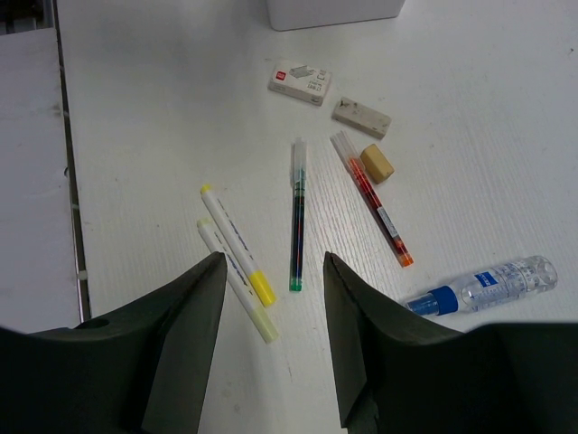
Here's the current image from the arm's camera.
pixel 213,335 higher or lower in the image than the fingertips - lower
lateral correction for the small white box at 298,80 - right
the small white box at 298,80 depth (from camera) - 0.34 metres
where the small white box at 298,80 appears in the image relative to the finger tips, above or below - above
